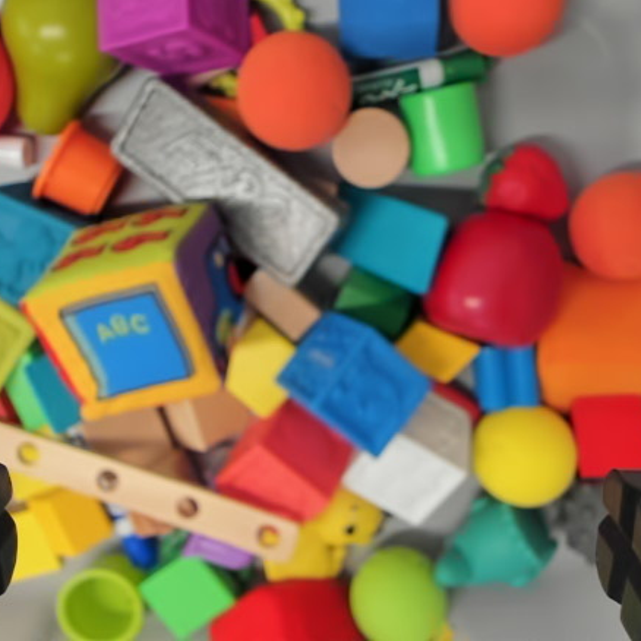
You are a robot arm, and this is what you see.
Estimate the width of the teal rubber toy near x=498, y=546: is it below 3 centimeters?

No.

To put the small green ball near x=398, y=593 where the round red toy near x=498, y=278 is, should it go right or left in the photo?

Right.

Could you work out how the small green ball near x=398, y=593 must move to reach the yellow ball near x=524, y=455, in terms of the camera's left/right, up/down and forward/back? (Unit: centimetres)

7.2 centimeters to the right / 9.2 centimeters up / 2.9 centimeters back.

